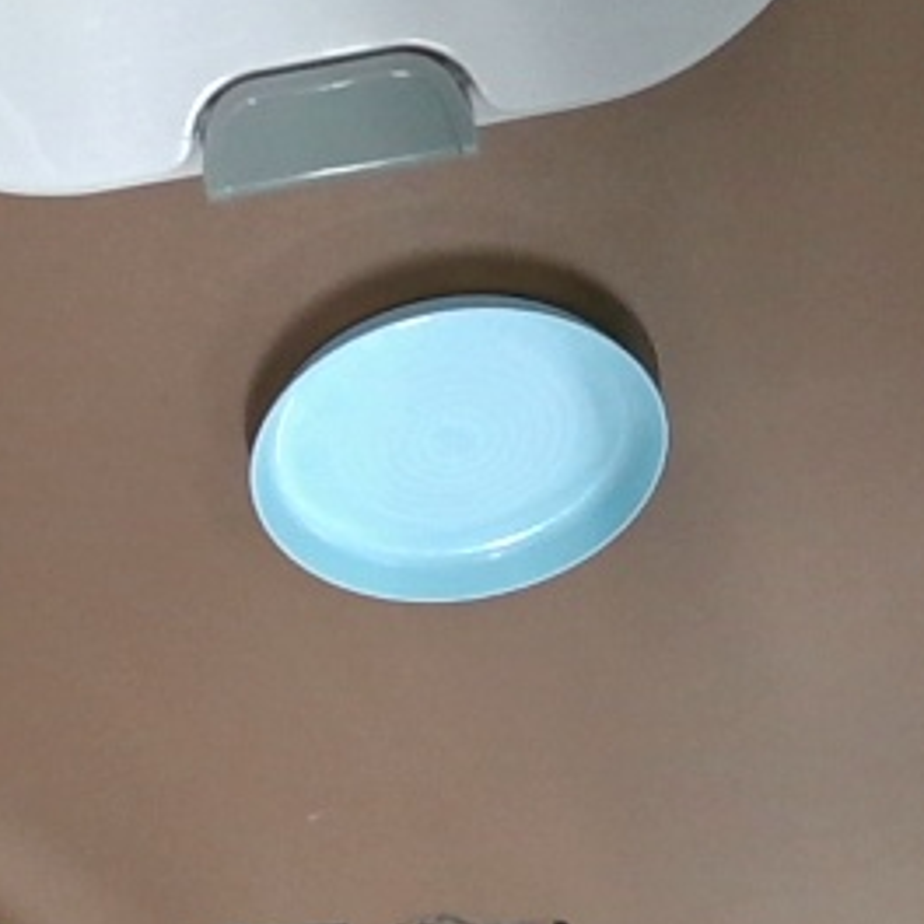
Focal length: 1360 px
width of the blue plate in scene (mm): 186
